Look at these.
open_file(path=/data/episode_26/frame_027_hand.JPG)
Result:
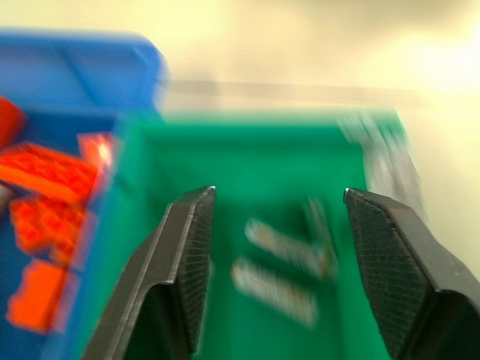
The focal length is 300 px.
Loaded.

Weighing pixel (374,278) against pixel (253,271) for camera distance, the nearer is pixel (374,278).
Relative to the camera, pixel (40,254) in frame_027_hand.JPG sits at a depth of 19.3 cm.
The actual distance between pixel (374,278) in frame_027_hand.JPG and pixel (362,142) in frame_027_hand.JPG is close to 6.6 cm.
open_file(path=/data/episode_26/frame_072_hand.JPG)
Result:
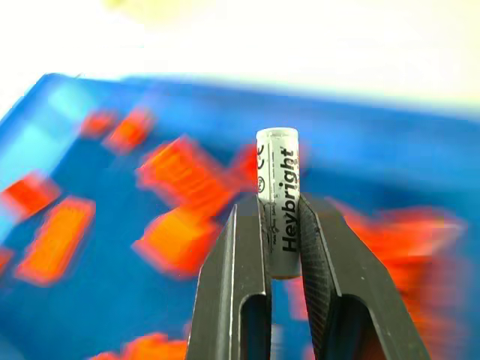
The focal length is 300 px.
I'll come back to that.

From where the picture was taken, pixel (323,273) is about 6.4 cm away.
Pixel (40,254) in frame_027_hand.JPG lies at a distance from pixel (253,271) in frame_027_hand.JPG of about 14.1 cm.
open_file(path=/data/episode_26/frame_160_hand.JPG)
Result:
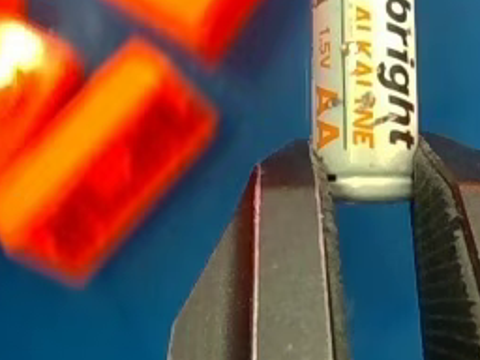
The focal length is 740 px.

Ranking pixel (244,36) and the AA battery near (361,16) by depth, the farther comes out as pixel (244,36).
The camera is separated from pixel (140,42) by 12.1 cm.
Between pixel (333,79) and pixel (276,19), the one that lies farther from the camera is pixel (276,19).
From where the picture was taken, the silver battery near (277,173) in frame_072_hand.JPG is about 9.3 cm away.
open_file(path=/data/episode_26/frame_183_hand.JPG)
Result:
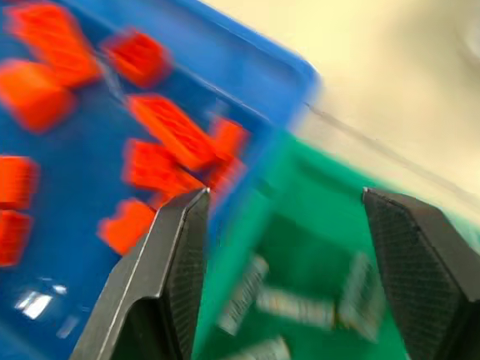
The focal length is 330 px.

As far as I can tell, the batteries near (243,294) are 20.0 cm from the camera.
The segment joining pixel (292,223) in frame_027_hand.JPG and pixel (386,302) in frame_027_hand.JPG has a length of 12.0 cm.
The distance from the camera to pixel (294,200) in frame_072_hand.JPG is 9.2 cm.
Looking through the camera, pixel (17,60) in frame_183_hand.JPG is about 23.5 cm away.
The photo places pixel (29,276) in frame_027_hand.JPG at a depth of 17.4 cm.
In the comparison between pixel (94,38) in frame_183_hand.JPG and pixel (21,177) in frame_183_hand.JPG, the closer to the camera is pixel (21,177) in frame_183_hand.JPG.
